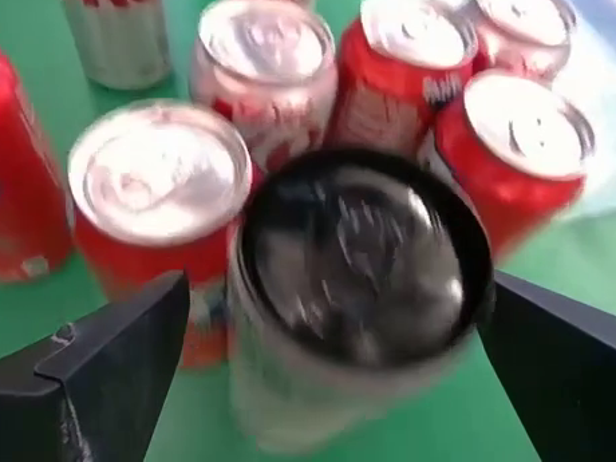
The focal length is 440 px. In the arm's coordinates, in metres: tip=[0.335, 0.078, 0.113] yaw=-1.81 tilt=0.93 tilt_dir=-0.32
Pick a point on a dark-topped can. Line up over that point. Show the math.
Dark-topped can: at (348, 267)
Where the gripper would land: (342, 294)
Offset right in the picture ≈ -0.002 m
Offset up in the picture ≈ 0.000 m
Picture right, in the arm's axes = (cos(yaw), sin(yaw)) = (cos(-1.81), sin(-1.81)) = (-0.237, -0.972)
Picture up, in the arm's axes = (-sin(yaw), cos(yaw)) = (0.972, -0.237)
Move = offset right * picture right + offset up * picture up = -0.002 * (-0.237, -0.972) + 0.000 * (0.972, -0.237) = (0.000, 0.002) m
New position = tip + move = (0.335, 0.078) + (0.000, 0.002) = (0.335, 0.080) m
Length of the move = sqrt(0.000^2 + 0.002^2) = 0.002 m
Lined up before moving (within 0.02 m)? 0.002 < 0.02, so yes
